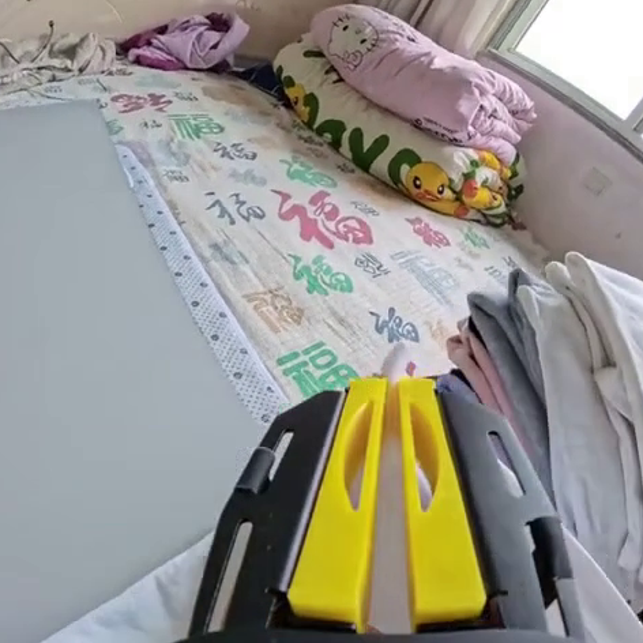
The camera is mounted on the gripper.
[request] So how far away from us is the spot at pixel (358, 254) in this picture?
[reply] 82.4cm
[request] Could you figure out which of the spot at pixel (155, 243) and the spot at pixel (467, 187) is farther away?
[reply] the spot at pixel (467, 187)
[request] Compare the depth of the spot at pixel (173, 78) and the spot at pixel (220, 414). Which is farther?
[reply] the spot at pixel (173, 78)
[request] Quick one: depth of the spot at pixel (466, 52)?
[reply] 147.0cm
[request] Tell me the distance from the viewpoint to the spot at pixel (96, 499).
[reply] 31.2cm
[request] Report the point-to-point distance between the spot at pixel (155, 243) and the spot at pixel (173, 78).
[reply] 117.7cm
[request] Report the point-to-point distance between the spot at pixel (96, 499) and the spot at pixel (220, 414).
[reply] 16.8cm
